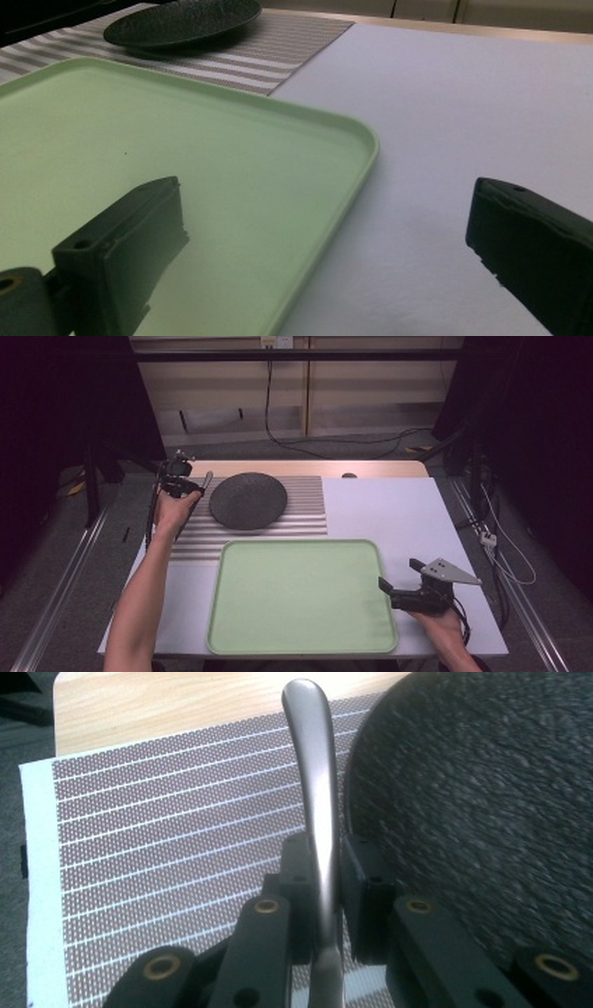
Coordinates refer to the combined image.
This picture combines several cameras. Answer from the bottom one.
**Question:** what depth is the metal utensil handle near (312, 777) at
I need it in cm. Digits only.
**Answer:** 9.8

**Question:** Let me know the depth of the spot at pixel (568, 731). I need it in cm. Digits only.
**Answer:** 17.4

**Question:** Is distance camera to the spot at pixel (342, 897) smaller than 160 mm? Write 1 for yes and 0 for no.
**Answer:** 1

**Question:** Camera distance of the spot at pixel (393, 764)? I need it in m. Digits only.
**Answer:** 0.160

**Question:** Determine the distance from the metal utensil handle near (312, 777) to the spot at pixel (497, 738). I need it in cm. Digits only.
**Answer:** 13.9

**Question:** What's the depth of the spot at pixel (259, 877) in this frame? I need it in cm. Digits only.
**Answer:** 15.4

